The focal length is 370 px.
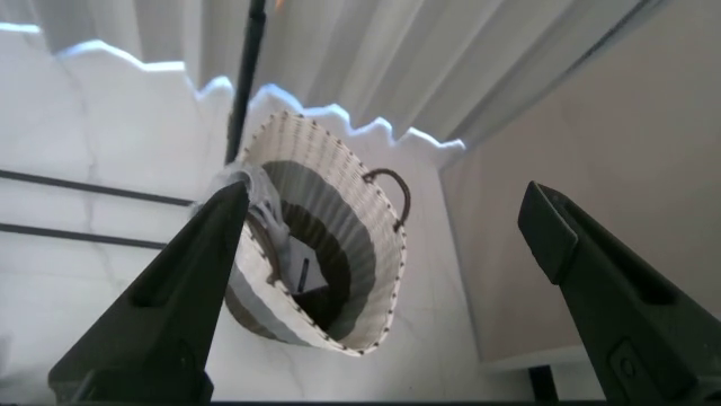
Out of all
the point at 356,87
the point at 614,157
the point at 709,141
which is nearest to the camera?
the point at 709,141

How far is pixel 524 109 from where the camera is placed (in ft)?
4.203

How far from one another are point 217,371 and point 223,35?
0.986 m

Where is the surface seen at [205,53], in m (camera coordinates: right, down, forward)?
(-0.497, -0.485, 1.172)

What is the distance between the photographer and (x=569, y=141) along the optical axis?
1090 millimetres

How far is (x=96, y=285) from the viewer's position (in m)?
0.893

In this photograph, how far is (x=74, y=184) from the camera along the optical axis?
0.978 m

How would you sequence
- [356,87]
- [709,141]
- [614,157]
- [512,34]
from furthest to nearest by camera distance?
[356,87], [512,34], [614,157], [709,141]

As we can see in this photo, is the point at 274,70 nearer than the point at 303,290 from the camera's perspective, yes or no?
No

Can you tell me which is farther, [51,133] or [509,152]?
[509,152]

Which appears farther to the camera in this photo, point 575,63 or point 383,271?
point 575,63

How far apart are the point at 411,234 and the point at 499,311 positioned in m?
0.393

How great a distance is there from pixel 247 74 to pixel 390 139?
1.020 m

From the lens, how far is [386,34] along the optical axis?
1.159m

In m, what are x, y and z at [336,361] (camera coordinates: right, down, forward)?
(-0.064, 0.453, 1.038)

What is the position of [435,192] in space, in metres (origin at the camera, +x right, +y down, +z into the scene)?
(0.315, -0.045, 1.499)

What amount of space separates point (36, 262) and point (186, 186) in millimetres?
399

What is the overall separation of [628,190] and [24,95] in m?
1.685

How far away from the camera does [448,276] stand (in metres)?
1.317

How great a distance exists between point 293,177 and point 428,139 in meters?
0.836

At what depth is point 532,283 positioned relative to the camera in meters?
1.101

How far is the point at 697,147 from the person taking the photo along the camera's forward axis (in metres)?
0.811

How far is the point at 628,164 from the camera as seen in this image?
0.932 m
